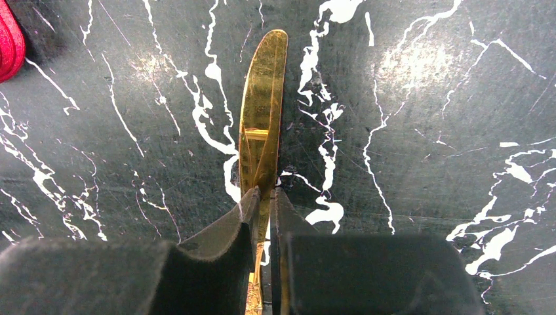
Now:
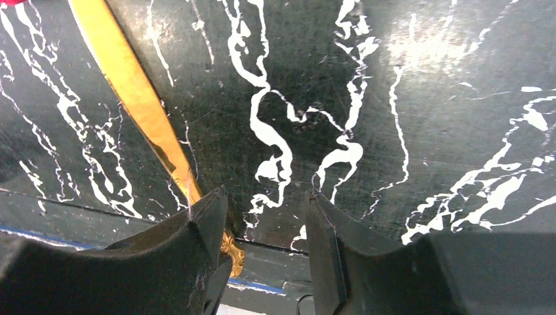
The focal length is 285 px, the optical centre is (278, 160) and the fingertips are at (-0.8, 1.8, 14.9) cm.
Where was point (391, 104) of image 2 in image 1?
[366, 165]
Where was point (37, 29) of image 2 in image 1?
[5, 111]
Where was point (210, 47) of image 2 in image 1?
[175, 120]
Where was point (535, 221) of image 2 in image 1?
[537, 270]
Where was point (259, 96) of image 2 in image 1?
[230, 163]
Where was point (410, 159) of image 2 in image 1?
[394, 215]
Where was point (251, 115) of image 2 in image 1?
[225, 181]
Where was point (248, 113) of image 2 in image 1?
[222, 179]
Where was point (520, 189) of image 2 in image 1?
[515, 240]
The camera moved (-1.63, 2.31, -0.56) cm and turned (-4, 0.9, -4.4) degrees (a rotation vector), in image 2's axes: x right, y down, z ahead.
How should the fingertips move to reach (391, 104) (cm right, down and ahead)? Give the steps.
Match in image 1: (366, 165)
Lens distortion: small
Without the rotation = (366, 165) rotated by (4, -0.9, 4.4) degrees = (361, 152)
Disparity in y = 152 - 104 = 48 px
Pixels from centre = 152 - 160 = -8 px
Depth = (focal length × move down - pixels from centre × move ahead) / disparity = (285 × 2.31 - (-8) × (-0.56)) / 48 = (658.35 - 4.48) / 48 = 653.87 / 48 = 13.6 cm
Right of the camera = (x - centre x) × depth / focal length = (391 - 278) × 13.6 / 285 = 5.4 cm
Down from the camera = (y - centre y) × depth / focal length = (104 - 160) × 13.6 / 285 = -2.7 cm
From the fingertips = (right, down, depth) - fingertips = (5.4, -2.7, 13.6) - (-0.8, 1.8, 14.9) = (6.2, -4.5, -1.3) cm
Between the fingers? no
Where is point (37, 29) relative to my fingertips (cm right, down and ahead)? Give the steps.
Match in image 1: (5, 111)
Lens distortion: small
Without the rotation = (5, 111) rotated by (4, -0.9, 4.4) degrees = (-3, 67)
Disparity in x = -3 - 37 = -40 px
Pixels from centre = -3 - 278 = -281 px
Depth = (focal length × move right - pixels from centre × move ahead) / disparity = (285 × (-1.63) - (-281) × (-0.56)) / (-40) = (-464.55 - 157.36) / (-40) = -621.91 / (-40) = 15.5 cm
Right of the camera ≈ -13.3 cm
Down from the camera ≈ -7.3 cm
From the fingertips = (right, down, depth) - fingertips = (-13.3, -7.3, 15.5) - (-0.8, 1.8, 14.9) = (-12.5, -9.1, 0.6) cm
Between the fingers? no
